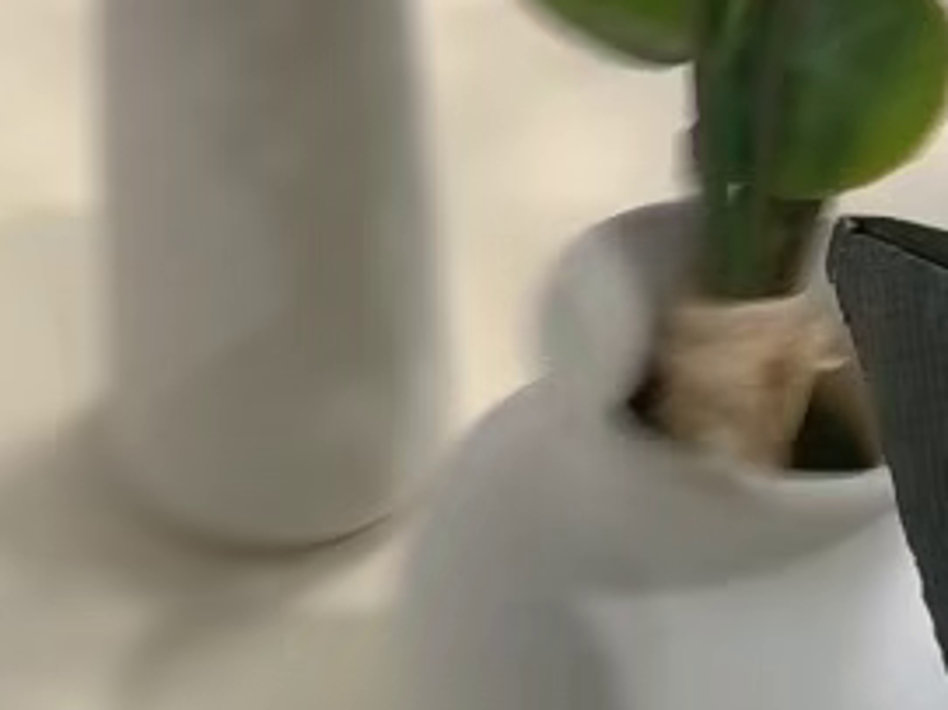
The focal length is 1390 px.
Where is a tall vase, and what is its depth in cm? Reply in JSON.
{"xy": [267, 197], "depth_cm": 26.6}
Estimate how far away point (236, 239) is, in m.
0.270
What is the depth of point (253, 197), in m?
0.266
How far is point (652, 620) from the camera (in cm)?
14.4
